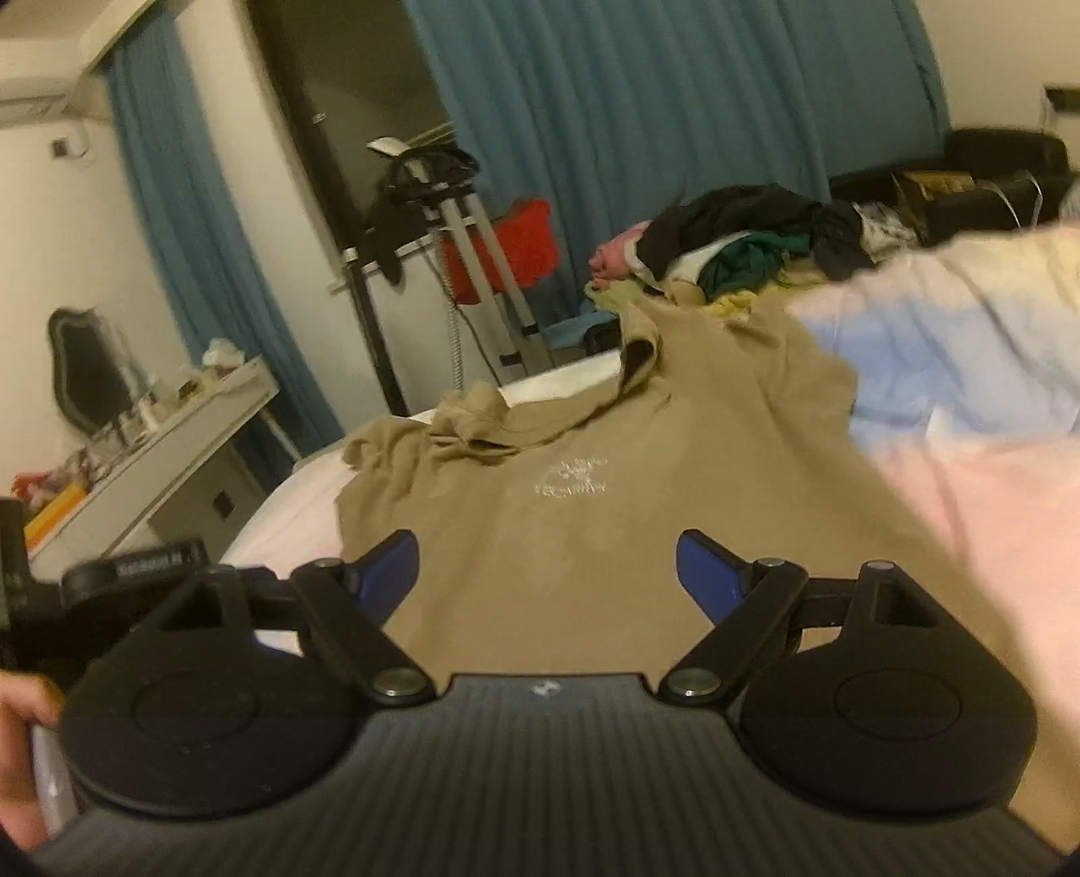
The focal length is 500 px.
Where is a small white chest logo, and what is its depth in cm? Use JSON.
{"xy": [575, 476], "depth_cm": 43.2}
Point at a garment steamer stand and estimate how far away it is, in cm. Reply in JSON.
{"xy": [429, 178], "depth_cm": 104.5}
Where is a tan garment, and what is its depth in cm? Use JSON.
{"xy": [549, 516], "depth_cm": 39.7}
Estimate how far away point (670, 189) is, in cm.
145.0
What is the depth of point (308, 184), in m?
1.632
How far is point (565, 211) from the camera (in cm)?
150.8
